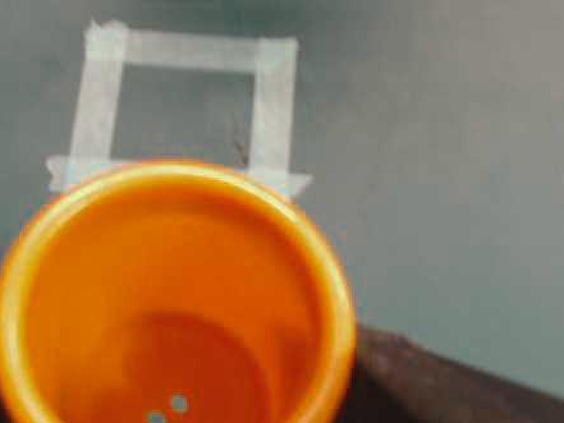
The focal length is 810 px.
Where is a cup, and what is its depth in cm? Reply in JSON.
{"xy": [172, 335], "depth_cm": 16.3}
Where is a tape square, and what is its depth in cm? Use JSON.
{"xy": [186, 107], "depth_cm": 22.5}
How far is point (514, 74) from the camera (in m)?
0.233
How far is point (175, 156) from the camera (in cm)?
21.8
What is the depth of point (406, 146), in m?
0.223
